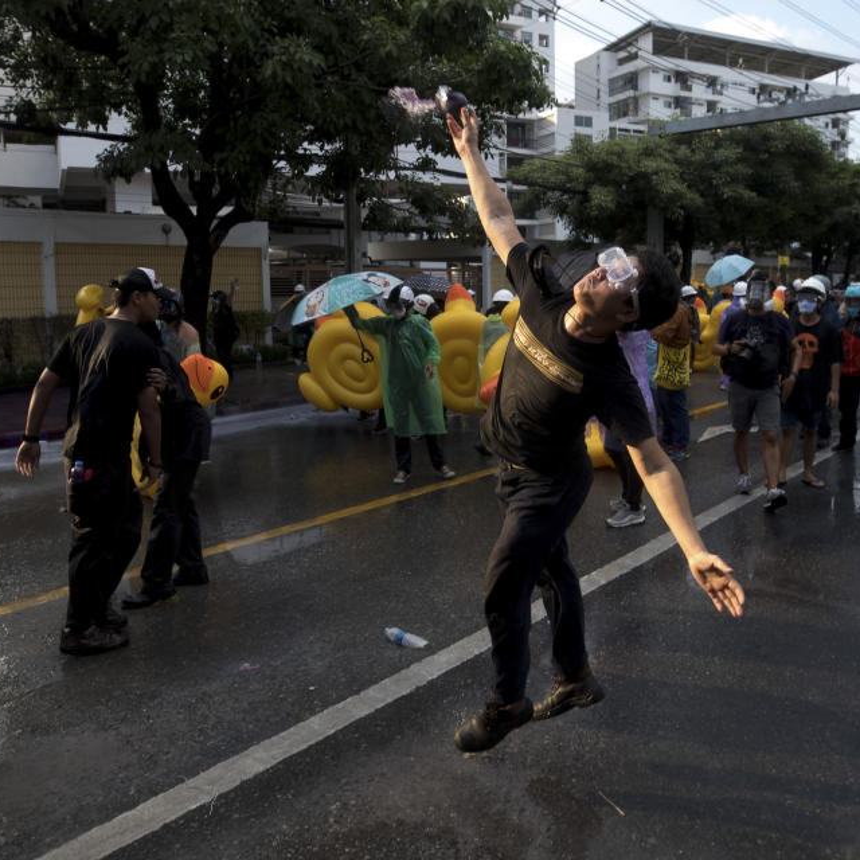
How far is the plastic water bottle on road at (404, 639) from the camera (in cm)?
436.7
